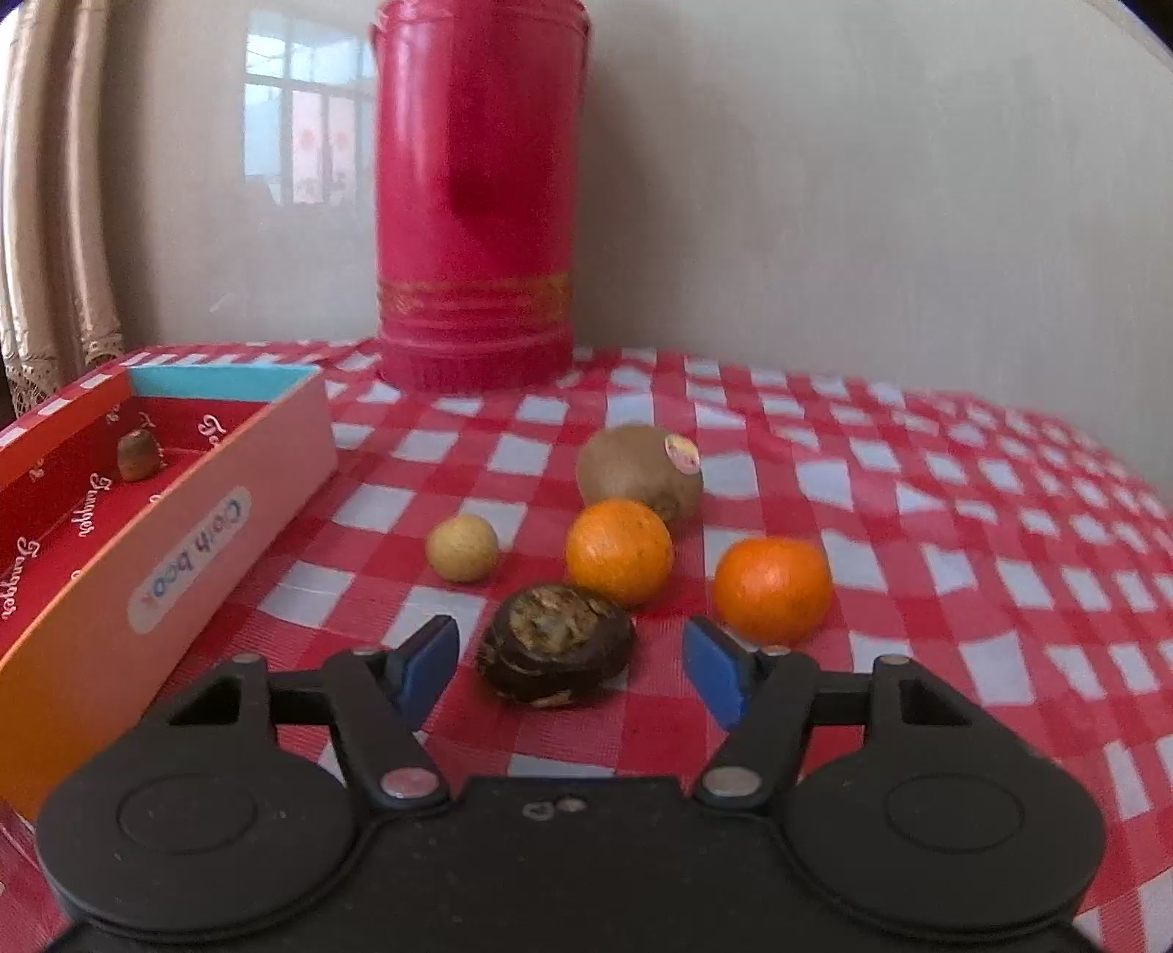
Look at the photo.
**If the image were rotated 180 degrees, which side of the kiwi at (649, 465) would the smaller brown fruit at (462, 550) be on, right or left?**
right

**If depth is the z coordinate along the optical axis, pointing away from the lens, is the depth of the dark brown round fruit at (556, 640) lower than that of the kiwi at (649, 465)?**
yes

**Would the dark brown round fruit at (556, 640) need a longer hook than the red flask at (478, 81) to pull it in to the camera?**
no

